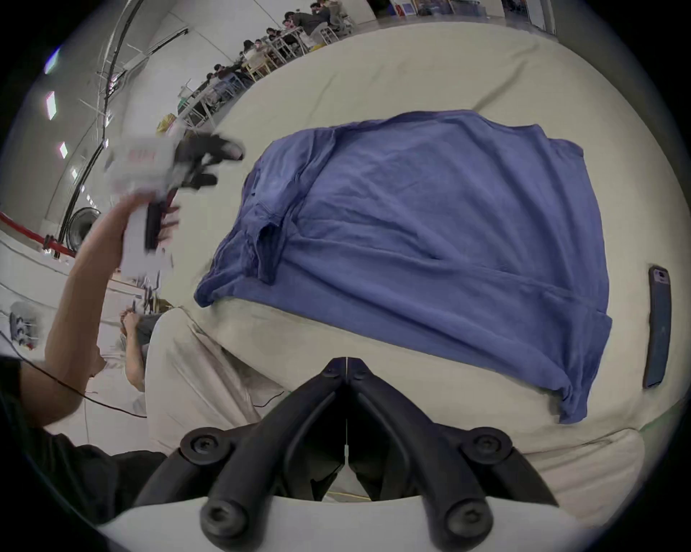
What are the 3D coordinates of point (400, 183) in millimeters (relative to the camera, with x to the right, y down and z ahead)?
(69, -118, 237)

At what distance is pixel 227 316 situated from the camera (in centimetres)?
30.6

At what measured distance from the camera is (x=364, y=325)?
0.210 metres

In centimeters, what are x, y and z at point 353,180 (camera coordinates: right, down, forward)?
(1.1, -13.2, 26.1)

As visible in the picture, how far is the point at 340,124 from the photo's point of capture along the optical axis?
301 mm

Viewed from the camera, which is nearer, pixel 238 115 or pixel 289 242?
pixel 289 242

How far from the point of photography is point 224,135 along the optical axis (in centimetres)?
65.0

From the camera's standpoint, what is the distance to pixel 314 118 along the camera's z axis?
0.346 m

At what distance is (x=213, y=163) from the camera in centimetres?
24.1

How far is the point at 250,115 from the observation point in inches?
22.50

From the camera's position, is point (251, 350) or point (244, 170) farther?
point (244, 170)

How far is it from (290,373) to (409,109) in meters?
0.425

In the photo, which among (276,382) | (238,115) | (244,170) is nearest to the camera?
(276,382)

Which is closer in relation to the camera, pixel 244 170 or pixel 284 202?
pixel 284 202

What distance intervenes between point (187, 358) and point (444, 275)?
1.424 feet

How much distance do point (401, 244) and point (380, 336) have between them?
0.334 ft

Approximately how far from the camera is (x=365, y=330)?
0.208m

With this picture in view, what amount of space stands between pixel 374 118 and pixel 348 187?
14.7 cm

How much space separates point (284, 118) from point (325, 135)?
0.242 metres

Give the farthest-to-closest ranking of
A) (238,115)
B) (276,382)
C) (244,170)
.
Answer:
(238,115) → (244,170) → (276,382)

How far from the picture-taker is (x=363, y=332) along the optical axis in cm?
20.8

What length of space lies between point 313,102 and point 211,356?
60.3cm

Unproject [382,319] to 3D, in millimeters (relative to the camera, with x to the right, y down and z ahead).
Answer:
(38, 44, 204)
